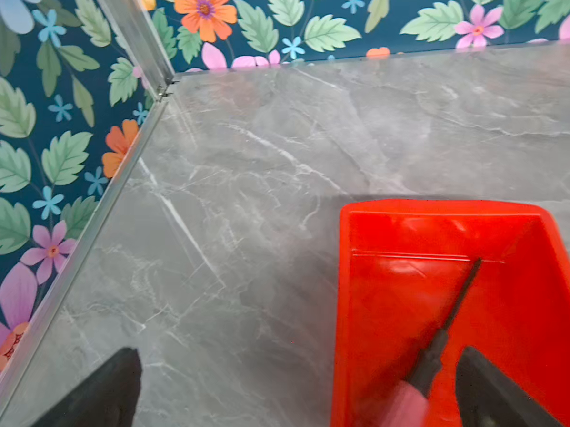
Measured at the fingertips, my distance to the screwdriver at <430, 364> is 13.8cm.
The bin at <554, 315> lies roughly 16.9cm from the fingertips.
